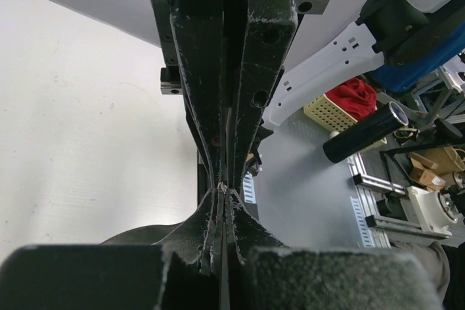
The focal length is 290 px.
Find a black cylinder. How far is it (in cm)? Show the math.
Position in the image: (387, 119)
Endpoints: (358, 122), (370, 144)
Size in the image = sqrt((370 - 358)**2 + (144 - 122)**2) = 25 px
True size ~ 6.4 cm
Depth = focal length * true size / size in the image = 290 * 6.4 / 25 = 74.2 cm
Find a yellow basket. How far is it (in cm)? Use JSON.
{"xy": [321, 110], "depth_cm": 81.5}
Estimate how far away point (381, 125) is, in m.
0.698
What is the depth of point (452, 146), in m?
3.051
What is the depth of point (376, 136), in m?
0.721
